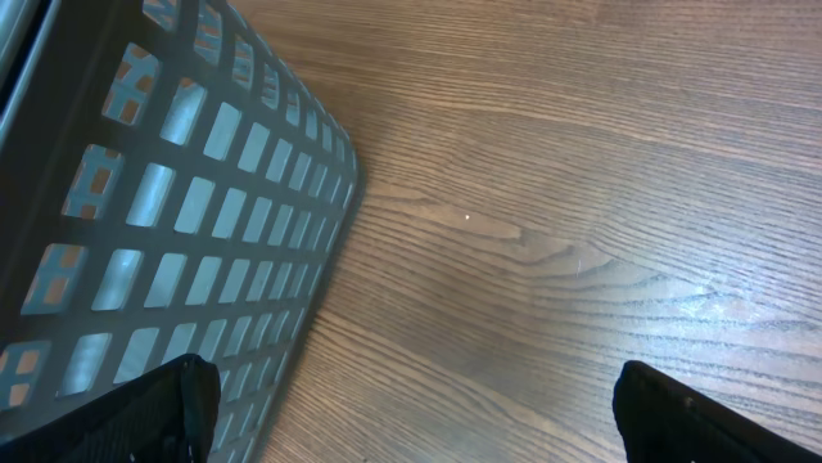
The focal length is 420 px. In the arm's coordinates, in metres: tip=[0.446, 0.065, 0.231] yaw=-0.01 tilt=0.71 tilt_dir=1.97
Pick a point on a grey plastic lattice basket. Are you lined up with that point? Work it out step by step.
Grey plastic lattice basket: pixel (194, 193)
Spot straight below the gripper: (510, 331)
Gap right in the image ~ -0.118 m
Gap up in the image ~ 0.065 m
Image right, in the arm's axes = (cos(yaw), sin(yaw)) = (cos(-0.01), sin(-0.01)) = (1.000, -0.010)
Image up, in the arm's axes = (-sin(yaw), cos(yaw)) = (0.010, 1.000)
Move = gap right * image right + gap up * image up = -0.118 * (1.000, -0.010) + 0.065 * (0.010, 1.000) = (-0.117, 0.066) m
New position = tip + move = (0.446, 0.065) + (-0.117, 0.066) = (0.329, 0.131) m
Length of the move = sqrt((-0.117)**2 + 0.066**2) = 0.134 m
Lined up (within 0.02 m)? 0.134 >= 0.02, so no
